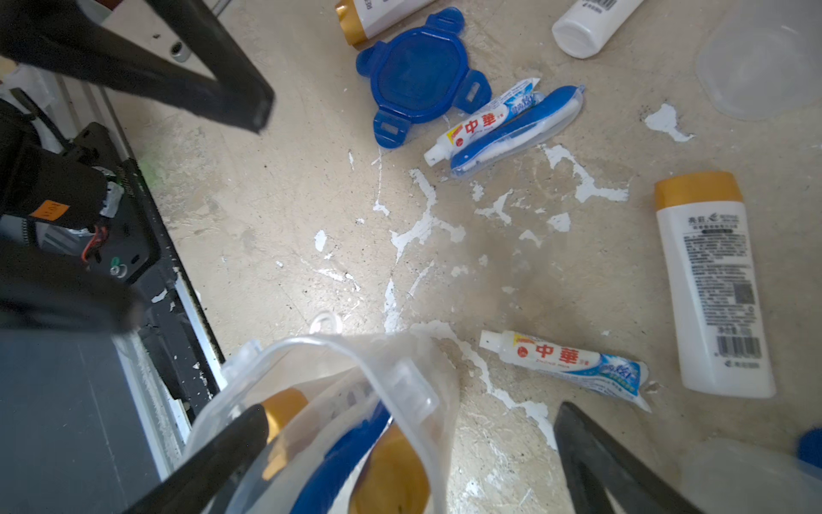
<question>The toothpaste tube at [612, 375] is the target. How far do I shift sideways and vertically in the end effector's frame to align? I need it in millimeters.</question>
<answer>right 121 mm, down 50 mm</answer>
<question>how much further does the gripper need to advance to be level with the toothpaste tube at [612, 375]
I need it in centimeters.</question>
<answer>about 6.4 cm</answer>
